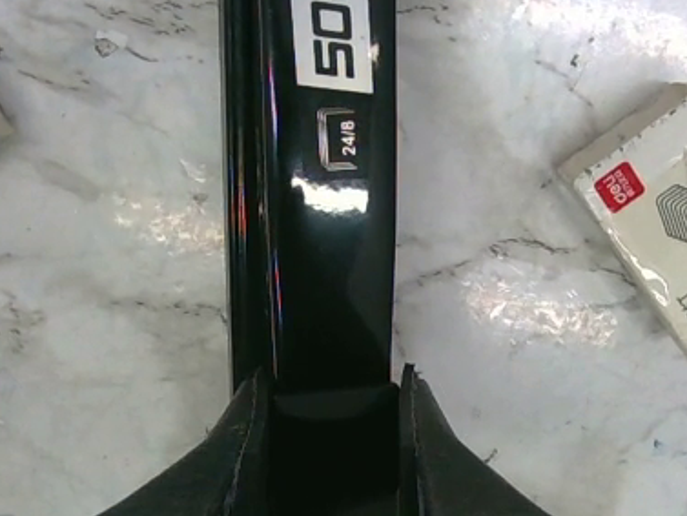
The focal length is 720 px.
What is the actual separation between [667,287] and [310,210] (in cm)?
8.3

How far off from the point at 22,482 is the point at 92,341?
1.95 inches

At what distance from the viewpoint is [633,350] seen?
0.177 m

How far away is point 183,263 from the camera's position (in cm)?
17.6

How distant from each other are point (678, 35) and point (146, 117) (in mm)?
119

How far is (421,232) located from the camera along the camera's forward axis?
171 millimetres

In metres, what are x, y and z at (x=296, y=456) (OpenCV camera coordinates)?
(-0.009, 0.037, 0.133)

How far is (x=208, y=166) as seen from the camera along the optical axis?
0.169m

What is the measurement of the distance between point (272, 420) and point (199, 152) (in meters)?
0.069

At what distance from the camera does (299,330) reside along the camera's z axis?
130 millimetres

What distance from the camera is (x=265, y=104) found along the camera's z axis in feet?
0.396

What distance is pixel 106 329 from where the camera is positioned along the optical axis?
0.596ft

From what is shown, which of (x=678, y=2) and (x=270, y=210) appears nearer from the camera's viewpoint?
(x=270, y=210)

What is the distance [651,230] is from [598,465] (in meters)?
0.071

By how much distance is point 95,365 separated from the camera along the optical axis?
185mm

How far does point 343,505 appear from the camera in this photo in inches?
5.39

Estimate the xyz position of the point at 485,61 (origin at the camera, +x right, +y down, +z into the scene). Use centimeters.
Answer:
(3.1, -4.3, 15.9)

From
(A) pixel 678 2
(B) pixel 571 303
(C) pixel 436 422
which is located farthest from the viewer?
(B) pixel 571 303

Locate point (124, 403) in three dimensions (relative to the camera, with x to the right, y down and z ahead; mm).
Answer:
(-57, 38, 188)

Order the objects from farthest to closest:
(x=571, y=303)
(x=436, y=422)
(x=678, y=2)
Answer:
1. (x=571, y=303)
2. (x=678, y=2)
3. (x=436, y=422)

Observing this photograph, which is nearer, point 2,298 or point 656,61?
point 656,61

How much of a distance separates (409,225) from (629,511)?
0.336 feet

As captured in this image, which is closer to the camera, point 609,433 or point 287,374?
point 287,374
